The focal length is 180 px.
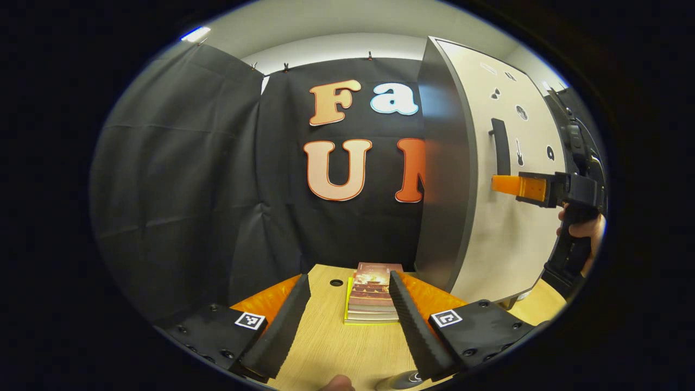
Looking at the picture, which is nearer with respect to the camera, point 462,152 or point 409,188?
point 462,152

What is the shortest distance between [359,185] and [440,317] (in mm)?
715

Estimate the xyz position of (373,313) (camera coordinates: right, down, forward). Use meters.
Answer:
(0.076, 0.358, 0.377)

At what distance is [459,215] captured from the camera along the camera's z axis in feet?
0.953

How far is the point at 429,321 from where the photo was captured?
0.064 meters

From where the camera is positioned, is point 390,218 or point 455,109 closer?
point 455,109

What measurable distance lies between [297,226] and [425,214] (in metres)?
0.629

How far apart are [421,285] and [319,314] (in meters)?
0.499

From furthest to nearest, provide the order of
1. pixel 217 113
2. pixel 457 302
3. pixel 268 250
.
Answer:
1. pixel 268 250
2. pixel 217 113
3. pixel 457 302

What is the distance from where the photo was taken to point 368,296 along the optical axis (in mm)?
402

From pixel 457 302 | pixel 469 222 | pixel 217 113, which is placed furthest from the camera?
pixel 217 113

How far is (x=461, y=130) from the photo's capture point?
10.21 inches

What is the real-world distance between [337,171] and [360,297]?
0.597 m

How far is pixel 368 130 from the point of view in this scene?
2.441 ft

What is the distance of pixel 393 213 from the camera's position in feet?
2.414

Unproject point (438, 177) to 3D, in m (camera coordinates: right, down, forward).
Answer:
(0.260, -0.068, 0.436)

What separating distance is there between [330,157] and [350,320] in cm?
74.3

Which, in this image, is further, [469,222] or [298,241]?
[298,241]

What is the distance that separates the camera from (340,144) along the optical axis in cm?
77.5

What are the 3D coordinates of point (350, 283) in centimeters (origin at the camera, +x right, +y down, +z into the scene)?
(1.7, 37.9, 61.2)

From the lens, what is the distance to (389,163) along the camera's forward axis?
72.2 cm

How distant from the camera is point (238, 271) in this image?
0.661 metres

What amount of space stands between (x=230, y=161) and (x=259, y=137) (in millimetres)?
231
